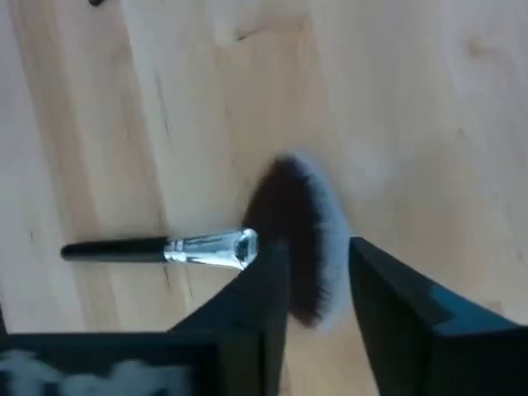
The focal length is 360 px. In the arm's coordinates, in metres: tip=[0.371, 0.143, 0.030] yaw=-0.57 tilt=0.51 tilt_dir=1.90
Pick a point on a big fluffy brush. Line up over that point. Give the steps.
Big fluffy brush: at (294, 215)
Spot straight below the gripper: (354, 237)
Error right in the picture ≈ -0.025 m
Error up in the picture ≈ 0.009 m
Picture right, in the arm's axes = (cos(yaw), sin(yaw)) = (cos(-0.57), sin(-0.57)) = (0.842, -0.540)
Picture up, in the arm's axes = (-sin(yaw), cos(yaw)) = (0.540, 0.842)
Move = error right × picture right + error up × picture up = -0.025 × (0.842, -0.540) + 0.009 × (0.540, 0.842) = (-0.016, 0.021) m
Target = tip + move = (0.371, 0.143) + (-0.016, 0.021) = (0.355, 0.164) m
Length of the move = √((-0.016)² + 0.021²) = 0.026 m
Lined up already (within 0.02 m)? 0.026 ≥ 0.02, so no
